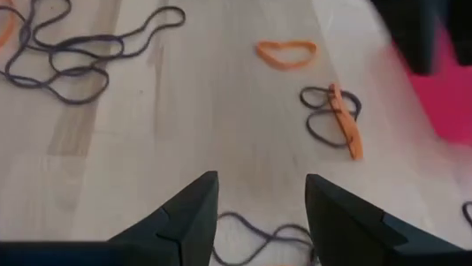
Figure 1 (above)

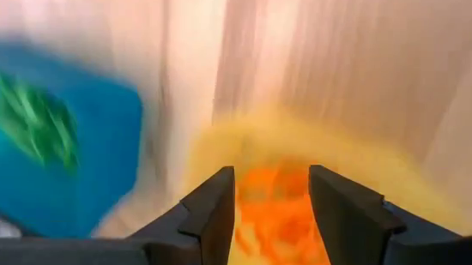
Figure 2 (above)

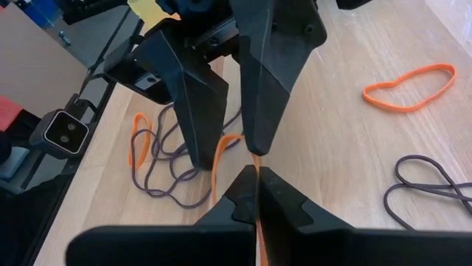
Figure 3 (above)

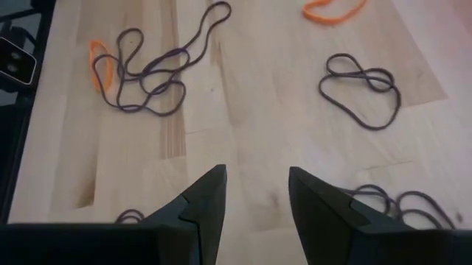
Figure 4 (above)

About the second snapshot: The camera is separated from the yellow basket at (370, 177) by 18.1 cm.
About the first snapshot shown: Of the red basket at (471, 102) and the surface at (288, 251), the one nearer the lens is the surface at (288, 251).
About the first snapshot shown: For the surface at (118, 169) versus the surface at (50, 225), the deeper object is the surface at (118, 169).
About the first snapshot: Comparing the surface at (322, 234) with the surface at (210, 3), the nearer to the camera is the surface at (322, 234).
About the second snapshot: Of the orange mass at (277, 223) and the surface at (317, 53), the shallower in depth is the surface at (317, 53).
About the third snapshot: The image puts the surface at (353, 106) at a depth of 21.3 cm.
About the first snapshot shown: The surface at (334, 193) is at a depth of 8.6 cm.
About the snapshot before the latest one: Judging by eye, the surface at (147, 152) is 26.4 cm from the camera.
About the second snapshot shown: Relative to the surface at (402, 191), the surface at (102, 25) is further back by 4.8 cm.
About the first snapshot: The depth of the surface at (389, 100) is 31.3 cm.
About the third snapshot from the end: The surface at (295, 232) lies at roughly 20.4 cm from the camera.
